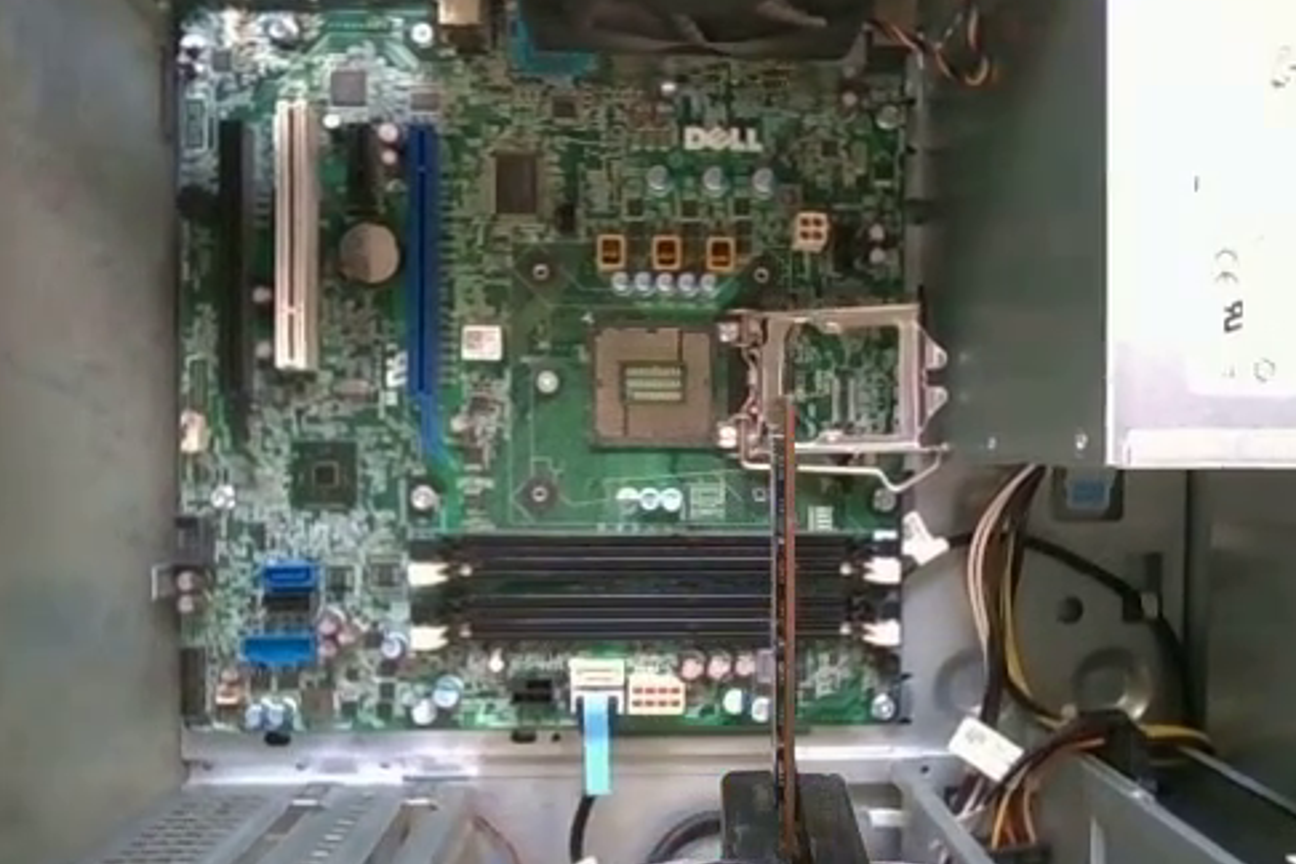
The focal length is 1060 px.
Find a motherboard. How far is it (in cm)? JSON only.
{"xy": [510, 284], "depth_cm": 35.5}
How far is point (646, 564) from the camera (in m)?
0.354
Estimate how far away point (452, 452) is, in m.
0.355
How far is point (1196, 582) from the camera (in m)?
0.377
